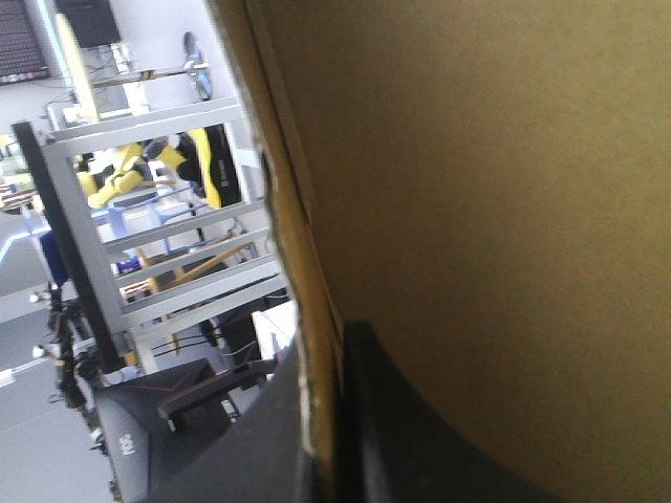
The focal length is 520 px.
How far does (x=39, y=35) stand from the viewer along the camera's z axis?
3293 millimetres

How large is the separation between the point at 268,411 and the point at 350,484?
0.016 metres

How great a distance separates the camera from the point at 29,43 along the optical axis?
10.732ft

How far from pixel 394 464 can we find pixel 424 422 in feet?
0.042

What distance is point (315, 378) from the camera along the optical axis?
90 mm

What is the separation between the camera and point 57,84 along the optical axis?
3.409m

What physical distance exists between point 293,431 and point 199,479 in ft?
0.052

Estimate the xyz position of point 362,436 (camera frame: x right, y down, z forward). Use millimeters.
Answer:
(4, 30, 75)

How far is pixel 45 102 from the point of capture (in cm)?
339.4

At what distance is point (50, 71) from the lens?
11.007 ft

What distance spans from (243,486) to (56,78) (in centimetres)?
389.3

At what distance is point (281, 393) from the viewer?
8.6 centimetres

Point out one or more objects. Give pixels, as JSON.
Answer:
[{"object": "wall", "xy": [493, 210]}]

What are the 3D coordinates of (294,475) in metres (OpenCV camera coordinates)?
(-0.004, 0.030, 0.063)

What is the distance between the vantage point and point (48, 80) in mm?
3378
